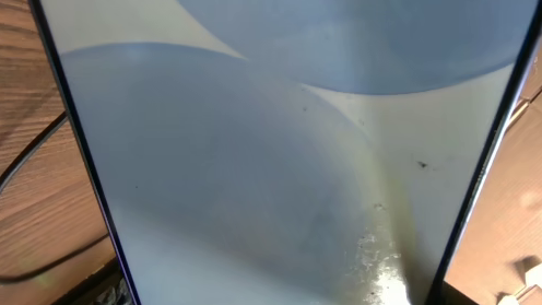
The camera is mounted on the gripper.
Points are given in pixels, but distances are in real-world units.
Distance (pixel column 412, row 281, pixel column 85, row 218): 33.3cm.
pixel column 520, row 280 to pixel column 80, row 274 straight line: 91.9cm.
pixel column 520, row 280 distance to camera: 80.3cm.
pixel column 356, row 140 distance from viewpoint: 6.9cm.
farther item, pixel column 80, row 274 vs pixel column 412, row 281: Pixel column 80, row 274.
pixel column 475, row 273 depth from viewpoint: 82.9cm.
camera depth of pixel column 85, row 218: 33.9cm.
